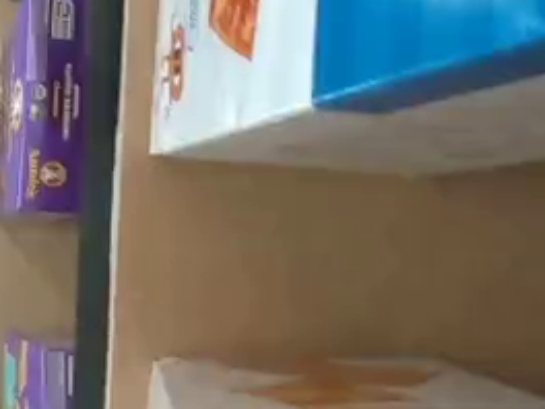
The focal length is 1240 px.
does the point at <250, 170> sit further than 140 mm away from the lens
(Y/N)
Y.

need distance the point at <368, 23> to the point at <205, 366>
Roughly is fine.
About 152 mm.

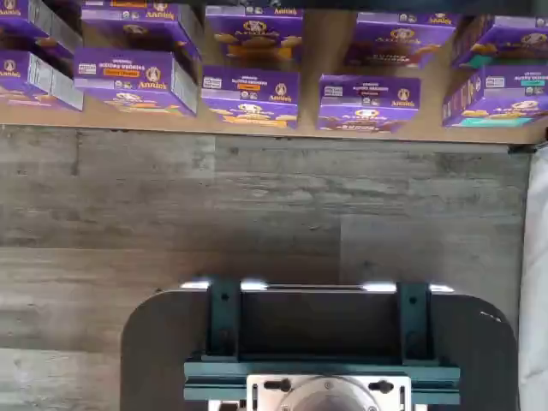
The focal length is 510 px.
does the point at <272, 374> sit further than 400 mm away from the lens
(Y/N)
Y.

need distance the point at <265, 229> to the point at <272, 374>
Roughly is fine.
About 431 mm.

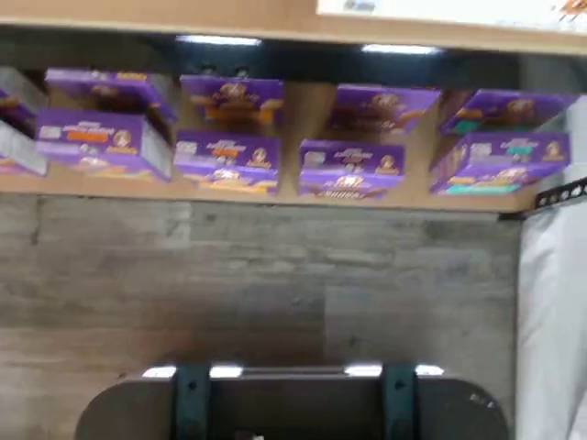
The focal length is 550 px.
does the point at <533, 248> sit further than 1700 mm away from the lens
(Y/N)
N.

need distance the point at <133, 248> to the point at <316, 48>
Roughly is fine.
About 766 mm.

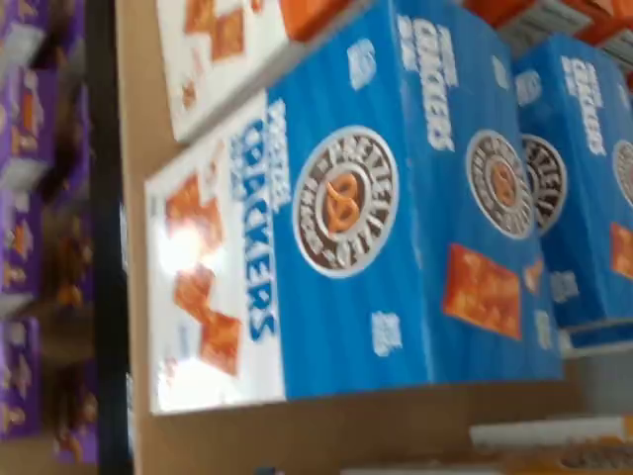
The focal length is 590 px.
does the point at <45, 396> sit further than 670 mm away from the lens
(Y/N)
Y.

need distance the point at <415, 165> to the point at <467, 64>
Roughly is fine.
About 54 mm.

